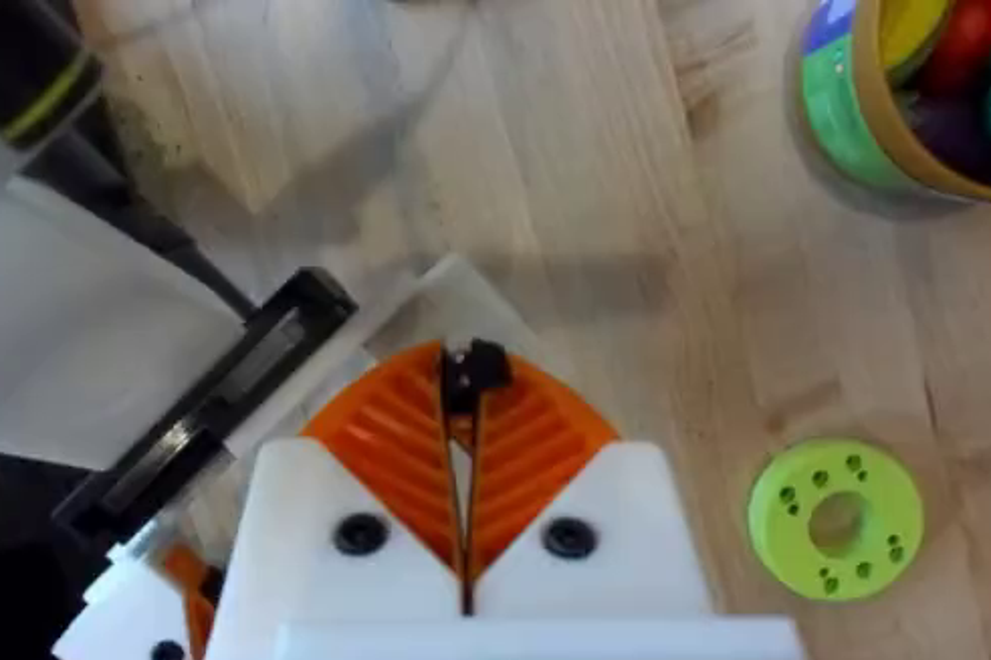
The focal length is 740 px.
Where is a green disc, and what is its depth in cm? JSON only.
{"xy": [836, 511], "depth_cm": 40.6}
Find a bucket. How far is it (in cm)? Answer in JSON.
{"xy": [854, 118], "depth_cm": 32.5}
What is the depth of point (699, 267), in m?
0.400
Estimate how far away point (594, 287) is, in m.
0.400
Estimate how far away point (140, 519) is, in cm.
21.4
